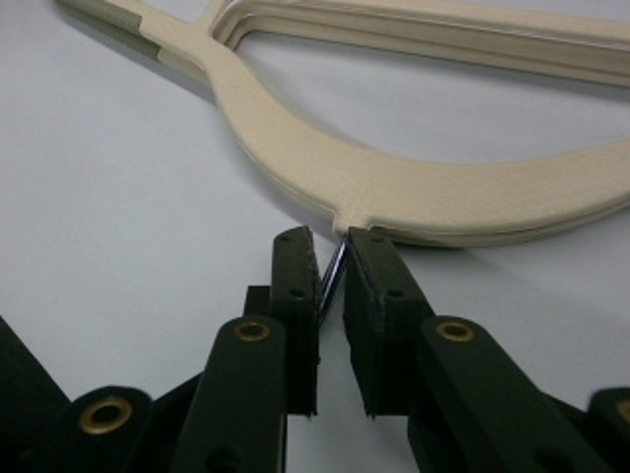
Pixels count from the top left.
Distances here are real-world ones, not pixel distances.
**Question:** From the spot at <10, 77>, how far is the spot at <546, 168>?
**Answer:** Approximately 212mm

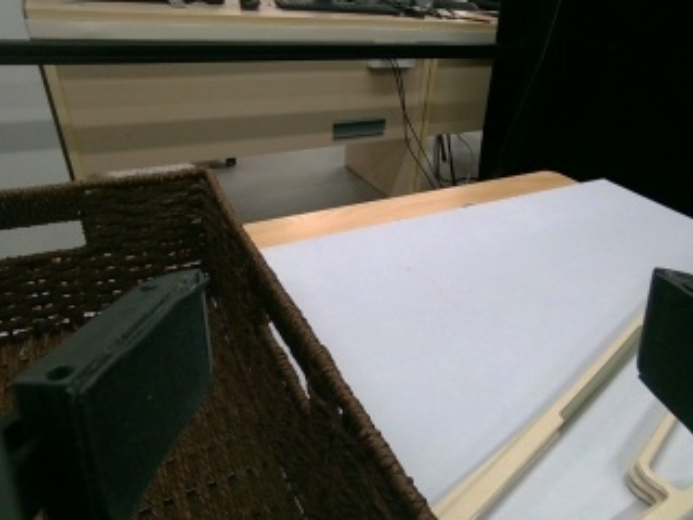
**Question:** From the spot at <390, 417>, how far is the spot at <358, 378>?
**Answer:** Approximately 42mm

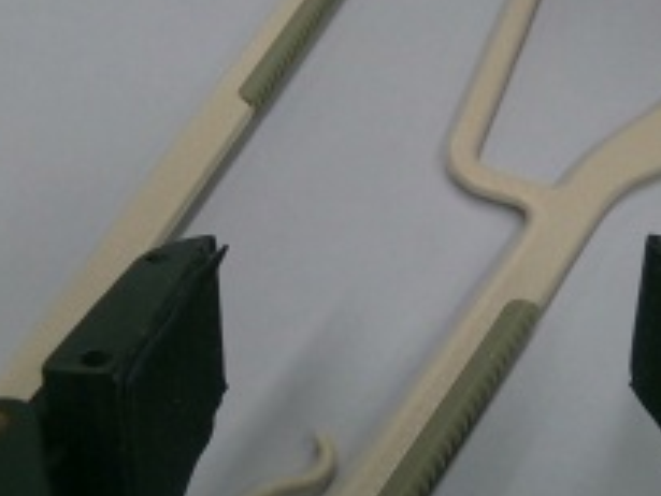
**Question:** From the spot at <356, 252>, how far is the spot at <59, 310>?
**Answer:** Approximately 60mm

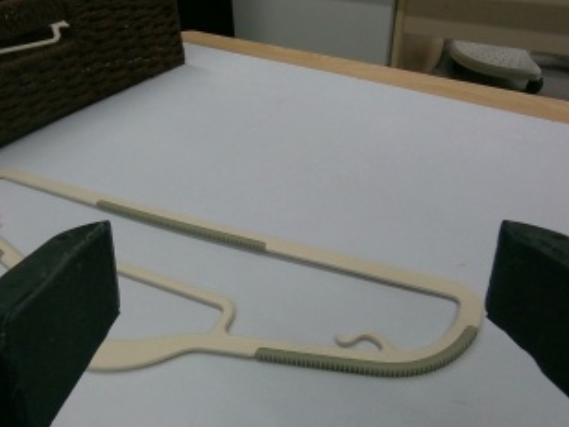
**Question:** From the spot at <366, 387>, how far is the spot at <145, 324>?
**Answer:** Approximately 129mm

